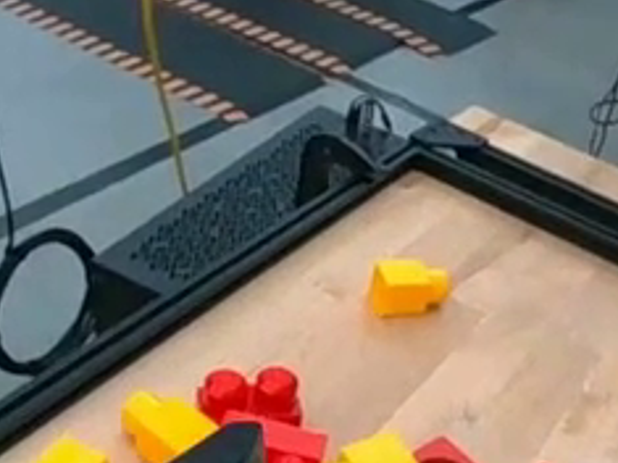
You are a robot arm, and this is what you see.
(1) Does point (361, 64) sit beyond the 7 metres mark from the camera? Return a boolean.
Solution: False
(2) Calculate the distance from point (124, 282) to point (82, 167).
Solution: roughly 1.25 metres
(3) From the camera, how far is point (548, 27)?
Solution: About 3.58 metres.
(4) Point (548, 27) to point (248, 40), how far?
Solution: The distance is about 1.33 metres.
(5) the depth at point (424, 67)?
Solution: It's roughly 3.09 metres from the lens.
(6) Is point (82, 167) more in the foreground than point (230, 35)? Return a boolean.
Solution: True
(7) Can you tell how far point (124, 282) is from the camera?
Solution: The camera is 1.07 metres from point (124, 282).
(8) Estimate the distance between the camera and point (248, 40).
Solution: Estimated at 3.04 metres.
